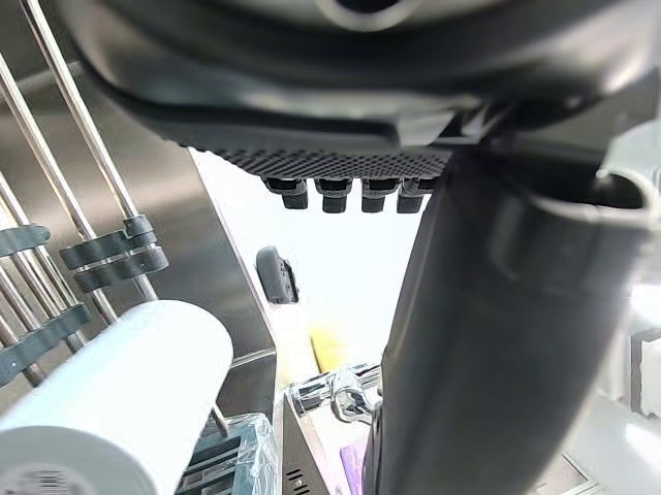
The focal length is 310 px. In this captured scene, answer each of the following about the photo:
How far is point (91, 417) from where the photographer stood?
103 millimetres

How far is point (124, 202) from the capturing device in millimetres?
191

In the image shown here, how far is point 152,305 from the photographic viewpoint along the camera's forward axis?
180 mm

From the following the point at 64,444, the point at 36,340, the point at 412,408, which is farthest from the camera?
the point at 36,340

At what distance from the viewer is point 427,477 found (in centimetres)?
6.4

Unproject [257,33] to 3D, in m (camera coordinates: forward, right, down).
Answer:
(0.038, -0.011, -0.029)

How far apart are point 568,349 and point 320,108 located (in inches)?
2.05

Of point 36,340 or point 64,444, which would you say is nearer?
point 64,444

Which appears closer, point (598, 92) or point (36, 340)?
point (598, 92)

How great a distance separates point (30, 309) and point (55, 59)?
0.14 metres

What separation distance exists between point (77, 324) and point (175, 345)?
0.07 m

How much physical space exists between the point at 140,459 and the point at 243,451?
14.0cm

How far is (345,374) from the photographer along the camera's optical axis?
406mm

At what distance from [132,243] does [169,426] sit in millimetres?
117

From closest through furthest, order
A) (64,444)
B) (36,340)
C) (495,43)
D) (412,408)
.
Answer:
1. (495,43)
2. (412,408)
3. (64,444)
4. (36,340)

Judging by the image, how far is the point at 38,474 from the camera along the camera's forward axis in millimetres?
99

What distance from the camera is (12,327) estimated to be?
0.513 feet

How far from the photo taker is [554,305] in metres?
0.04

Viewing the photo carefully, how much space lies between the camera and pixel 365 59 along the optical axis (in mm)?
40

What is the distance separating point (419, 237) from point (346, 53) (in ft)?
0.12

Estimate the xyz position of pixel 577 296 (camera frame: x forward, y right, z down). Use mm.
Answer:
(44, 33, 5)

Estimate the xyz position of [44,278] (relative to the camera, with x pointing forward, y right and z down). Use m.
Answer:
(0.169, -0.170, 0.009)

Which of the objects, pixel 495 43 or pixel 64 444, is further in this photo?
pixel 64 444
